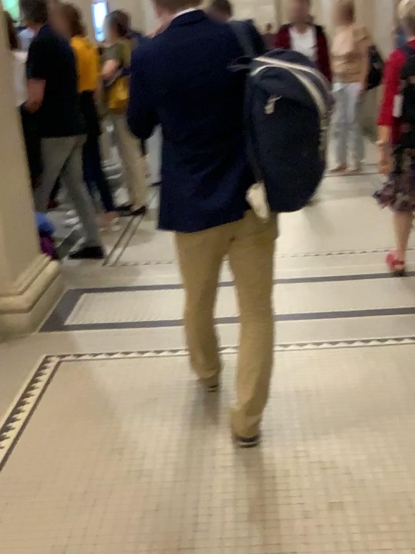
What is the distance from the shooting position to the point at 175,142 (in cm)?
284

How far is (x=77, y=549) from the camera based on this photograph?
7.94 ft

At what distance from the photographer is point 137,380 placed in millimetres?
3683

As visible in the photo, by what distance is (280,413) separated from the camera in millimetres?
3211

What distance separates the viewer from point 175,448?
3.01 m

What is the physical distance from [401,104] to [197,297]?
1.90m

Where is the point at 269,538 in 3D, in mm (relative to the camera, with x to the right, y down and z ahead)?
(189, 803, 2405)

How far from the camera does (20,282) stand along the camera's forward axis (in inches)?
181

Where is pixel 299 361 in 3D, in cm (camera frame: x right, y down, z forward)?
(43, 39, 374)

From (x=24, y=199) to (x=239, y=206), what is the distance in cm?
229

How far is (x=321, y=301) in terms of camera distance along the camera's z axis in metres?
4.54

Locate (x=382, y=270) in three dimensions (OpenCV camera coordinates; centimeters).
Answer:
(109, -4, 497)

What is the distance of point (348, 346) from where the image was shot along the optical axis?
389 cm

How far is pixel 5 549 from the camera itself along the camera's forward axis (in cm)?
245

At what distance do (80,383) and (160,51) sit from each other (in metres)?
1.58
